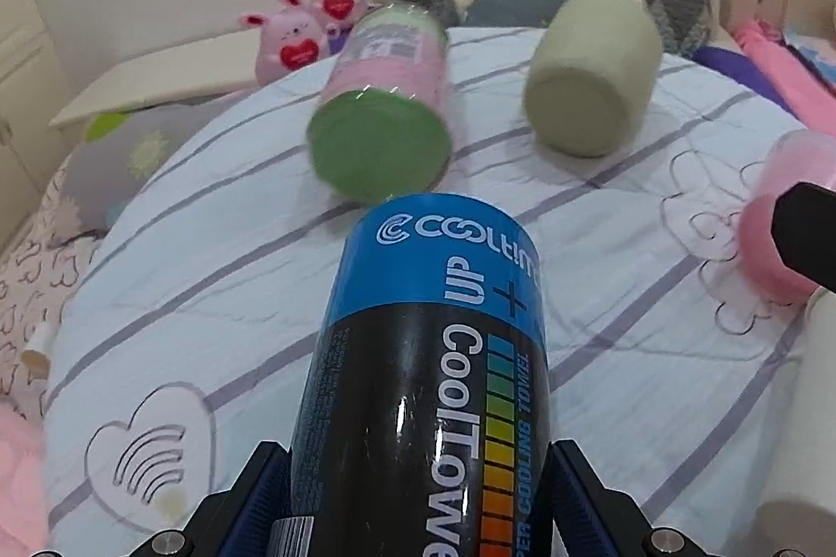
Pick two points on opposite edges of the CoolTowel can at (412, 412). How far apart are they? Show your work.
Physical span ≈ 5.5 cm
Edge pixels: (301, 399), (549, 428)
Span in the image = √((549 − 301)² + (428 − 399)²) = 250 px
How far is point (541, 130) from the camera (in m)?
0.226
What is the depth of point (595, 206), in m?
0.205
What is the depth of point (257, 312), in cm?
18.2
